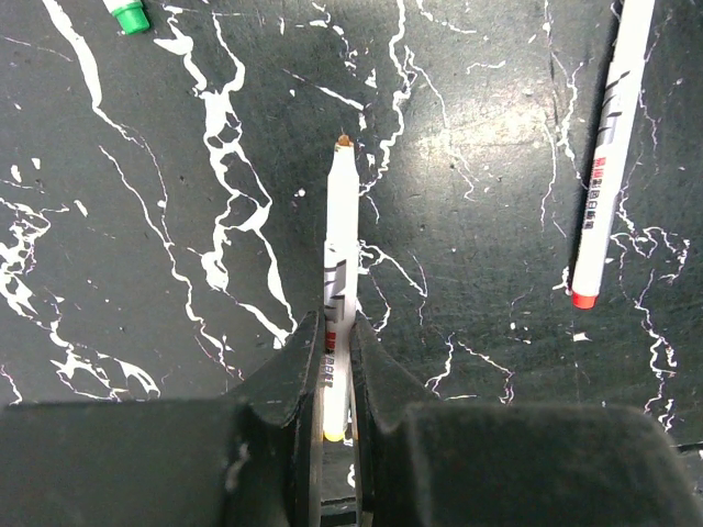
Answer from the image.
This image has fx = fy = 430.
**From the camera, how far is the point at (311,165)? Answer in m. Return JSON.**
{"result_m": 0.17}

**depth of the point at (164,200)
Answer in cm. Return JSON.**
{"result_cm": 18}

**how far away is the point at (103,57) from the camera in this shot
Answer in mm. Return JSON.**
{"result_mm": 157}

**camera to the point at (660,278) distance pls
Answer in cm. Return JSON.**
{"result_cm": 19}

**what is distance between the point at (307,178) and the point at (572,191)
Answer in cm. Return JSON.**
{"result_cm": 11}

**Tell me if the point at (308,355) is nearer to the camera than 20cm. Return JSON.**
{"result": true}

